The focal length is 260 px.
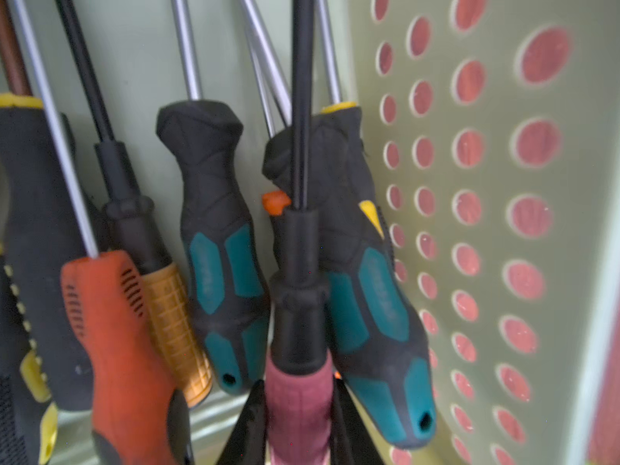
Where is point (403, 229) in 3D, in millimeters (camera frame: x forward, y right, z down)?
(103, 36, -1)

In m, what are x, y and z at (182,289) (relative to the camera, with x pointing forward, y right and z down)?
(0.100, -0.050, 0.021)

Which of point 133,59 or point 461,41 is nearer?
point 461,41

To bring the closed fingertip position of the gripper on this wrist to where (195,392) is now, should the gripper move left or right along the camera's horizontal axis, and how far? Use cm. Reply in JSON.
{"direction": "left", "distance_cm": 4.2}

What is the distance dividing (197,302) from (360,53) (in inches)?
4.09

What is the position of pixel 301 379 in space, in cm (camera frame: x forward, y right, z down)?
(7.1, -0.3, 3.8)

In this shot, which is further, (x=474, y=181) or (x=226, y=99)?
(x=226, y=99)

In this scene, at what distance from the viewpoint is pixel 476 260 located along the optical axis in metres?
0.078

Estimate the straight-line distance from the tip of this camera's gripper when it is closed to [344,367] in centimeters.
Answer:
2.2

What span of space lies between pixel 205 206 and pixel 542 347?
0.102 m

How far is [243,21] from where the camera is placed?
0.094m

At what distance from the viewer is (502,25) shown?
0.057 m

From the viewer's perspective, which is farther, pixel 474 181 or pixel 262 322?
pixel 262 322

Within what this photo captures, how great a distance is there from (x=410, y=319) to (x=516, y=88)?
5.9cm

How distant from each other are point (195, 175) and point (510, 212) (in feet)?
0.293

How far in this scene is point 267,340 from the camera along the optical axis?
0.099 m

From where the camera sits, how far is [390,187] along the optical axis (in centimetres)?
10.2

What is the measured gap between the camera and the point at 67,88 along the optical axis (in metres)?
0.084

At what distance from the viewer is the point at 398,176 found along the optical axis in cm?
9.7

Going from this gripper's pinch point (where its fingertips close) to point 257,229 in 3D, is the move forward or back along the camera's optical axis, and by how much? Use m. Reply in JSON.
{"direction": "forward", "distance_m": 0.018}

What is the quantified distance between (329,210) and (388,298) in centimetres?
3.0

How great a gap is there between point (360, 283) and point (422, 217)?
0.034m

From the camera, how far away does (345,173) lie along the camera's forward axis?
0.084 metres

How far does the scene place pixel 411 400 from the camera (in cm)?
7.7

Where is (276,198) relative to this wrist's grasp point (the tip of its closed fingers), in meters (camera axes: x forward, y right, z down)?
(0.001, -0.009, -0.063)
